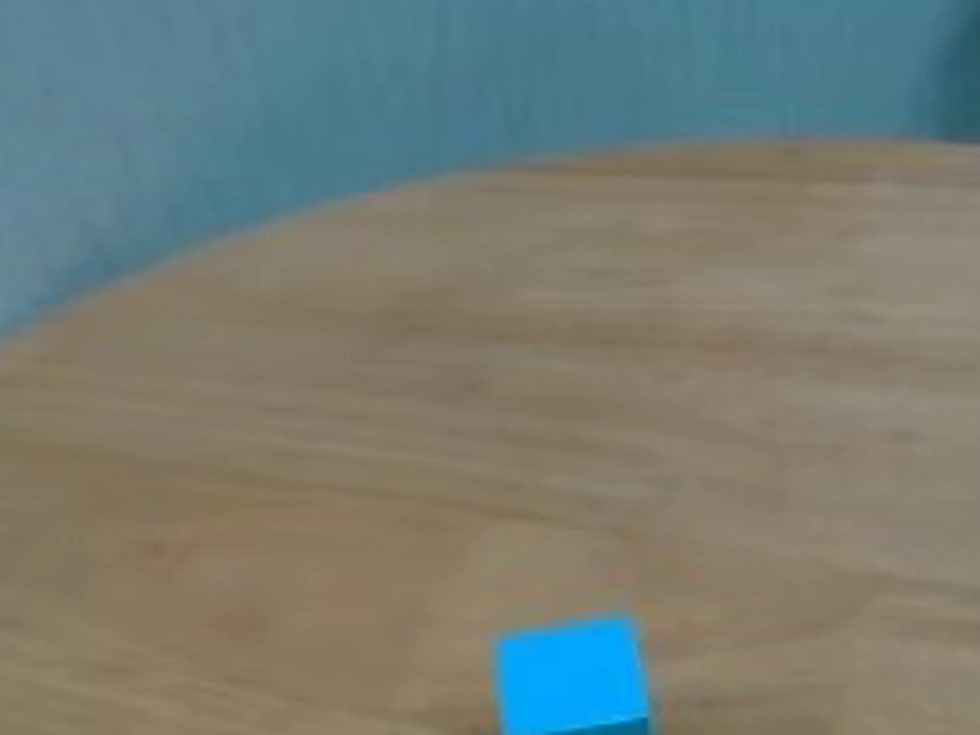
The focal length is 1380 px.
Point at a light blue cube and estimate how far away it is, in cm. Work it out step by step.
Pixel: (568, 680)
Edges: (502, 734), (644, 712)
Span in pixels = sqrt((644 - 502)^2 + (734 - 712)^2) = 144 px
Real span ≈ 2.9 cm
Depth = focal length * real span / span in pixels = 1380 * 2.9 / 144 = 27.8 cm
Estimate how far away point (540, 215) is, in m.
0.510
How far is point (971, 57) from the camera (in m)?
1.170
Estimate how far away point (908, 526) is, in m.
0.348
